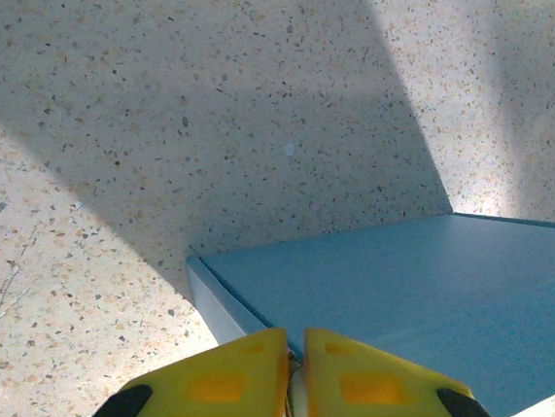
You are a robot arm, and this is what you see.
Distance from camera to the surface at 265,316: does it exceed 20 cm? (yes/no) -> no
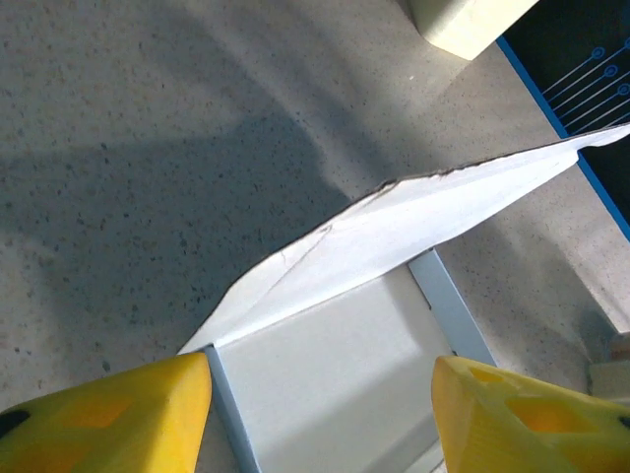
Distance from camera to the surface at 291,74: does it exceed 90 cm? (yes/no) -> no
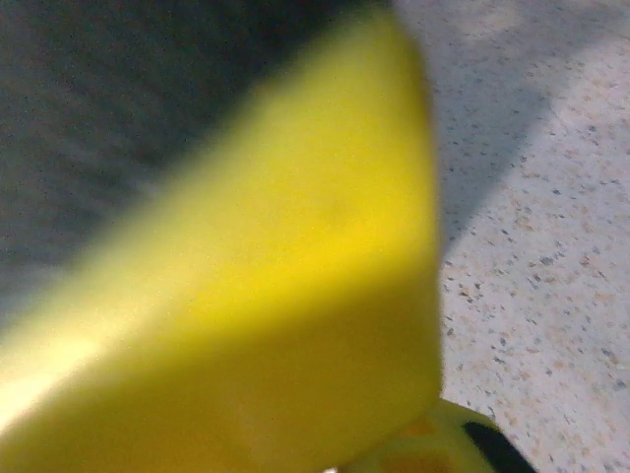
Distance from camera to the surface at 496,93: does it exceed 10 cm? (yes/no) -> yes
